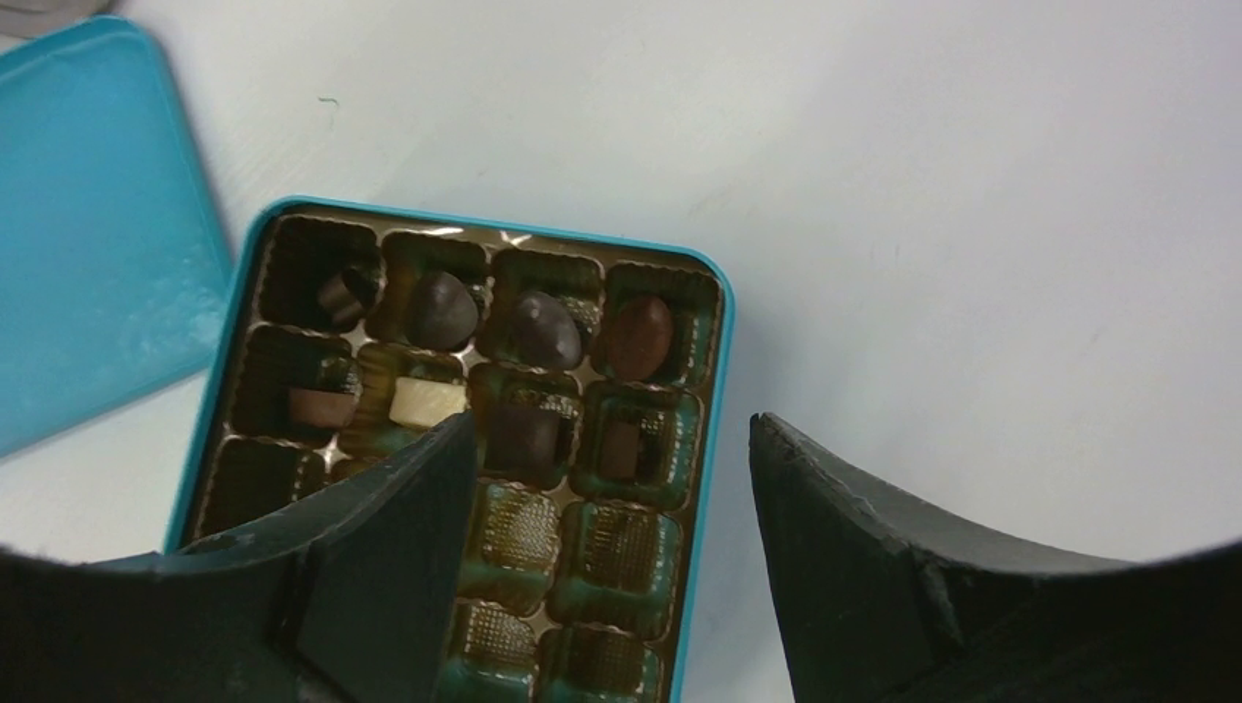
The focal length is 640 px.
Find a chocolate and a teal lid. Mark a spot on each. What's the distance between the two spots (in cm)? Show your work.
Chocolate: at (441, 321), depth ≈ 24.7 cm
Teal lid: at (114, 255), depth ≈ 29.7 cm
Difference across the image ≈ 17.3 cm
Depth difference = 29.7 - 24.7 = 5.0 cm
Distance = sqrt(difference across the image^2 + depth difference^2) = sqrt(17.3^2 + 5.0^2) = 18.0 cm
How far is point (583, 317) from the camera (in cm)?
24.7
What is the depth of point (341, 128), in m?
0.30
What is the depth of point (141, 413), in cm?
28.6
